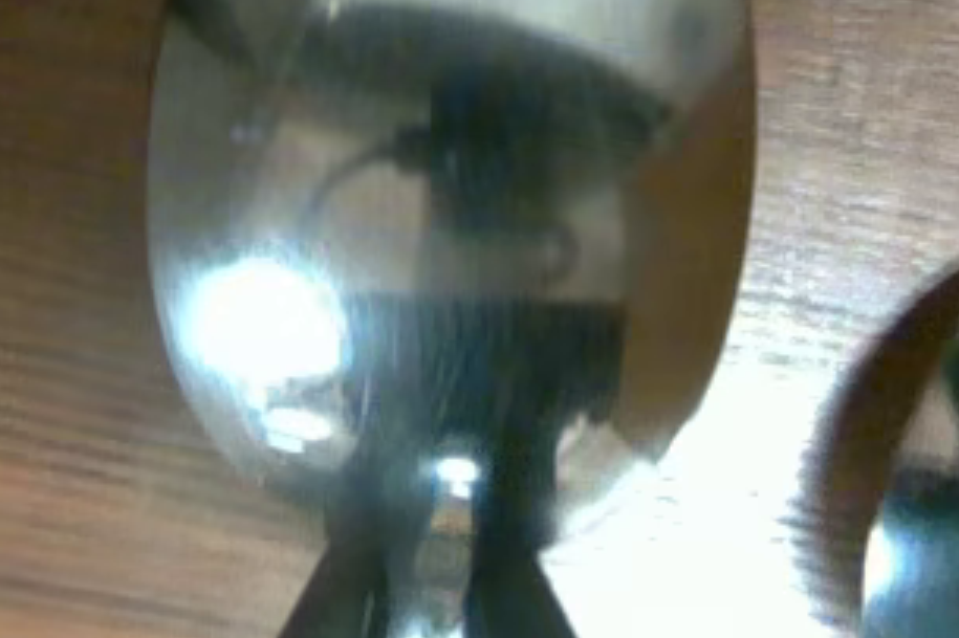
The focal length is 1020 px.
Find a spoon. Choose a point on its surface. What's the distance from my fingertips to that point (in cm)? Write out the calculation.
Where the fingertips would meet: at (419, 571), depth ≈ 9.5 cm
Spoon: at (454, 89), depth ≈ 7.6 cm
Forward = object depth − fingertip depth = 7.6 − 9.5 = -1.9 cm
Right of the fingertips ≈ 0.3 cm
Down from the fingertips ≈ -4.3 cm
Distance = √(forward² + right² + down²) = √((-1.9)² + 0.3² + (-4.3)²) = 4.7 cm
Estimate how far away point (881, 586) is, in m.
0.10
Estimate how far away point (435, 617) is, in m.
0.07
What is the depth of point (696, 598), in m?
0.10
